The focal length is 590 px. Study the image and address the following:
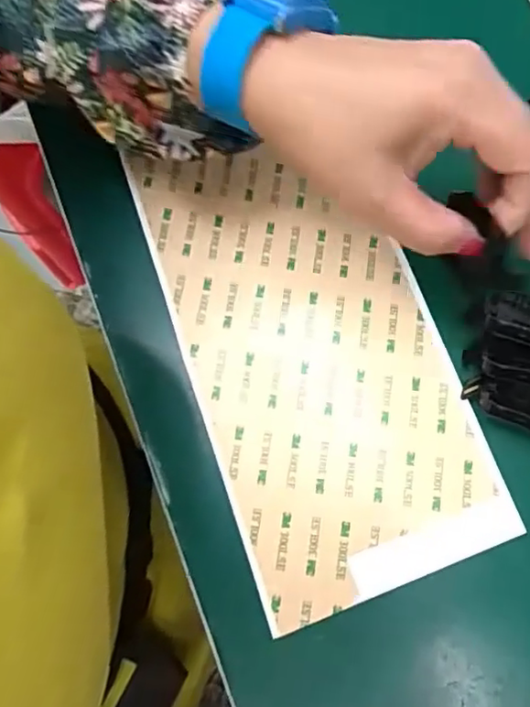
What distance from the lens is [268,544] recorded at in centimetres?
27.9

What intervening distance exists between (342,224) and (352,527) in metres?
0.158

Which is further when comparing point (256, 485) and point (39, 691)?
point (256, 485)

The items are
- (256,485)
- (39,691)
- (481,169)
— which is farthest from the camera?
(256,485)

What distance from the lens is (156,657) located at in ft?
1.020

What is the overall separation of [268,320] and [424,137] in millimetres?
133

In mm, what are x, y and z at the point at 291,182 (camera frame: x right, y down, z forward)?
(20, -94, 330)

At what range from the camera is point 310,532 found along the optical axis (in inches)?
10.91

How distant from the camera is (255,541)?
0.921ft

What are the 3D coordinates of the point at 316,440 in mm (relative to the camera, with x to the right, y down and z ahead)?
(29, 43, 288)

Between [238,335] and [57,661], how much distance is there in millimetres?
160

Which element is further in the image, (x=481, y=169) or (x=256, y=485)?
(x=256, y=485)

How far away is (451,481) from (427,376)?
5.3cm

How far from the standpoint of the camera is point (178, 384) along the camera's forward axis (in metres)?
0.323

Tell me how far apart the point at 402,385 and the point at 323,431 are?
0.046 metres

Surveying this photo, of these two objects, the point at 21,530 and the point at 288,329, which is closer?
the point at 21,530

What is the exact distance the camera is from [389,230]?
0.222 metres

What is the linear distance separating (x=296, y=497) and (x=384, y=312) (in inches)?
4.04

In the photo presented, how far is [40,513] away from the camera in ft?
0.688

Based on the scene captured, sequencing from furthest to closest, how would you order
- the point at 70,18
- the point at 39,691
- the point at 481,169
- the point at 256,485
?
1. the point at 256,485
2. the point at 70,18
3. the point at 481,169
4. the point at 39,691

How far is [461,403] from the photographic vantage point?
0.908 feet

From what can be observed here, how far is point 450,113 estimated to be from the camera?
194 millimetres

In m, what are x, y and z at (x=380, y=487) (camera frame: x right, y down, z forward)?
(0.059, 0.065, 0.276)
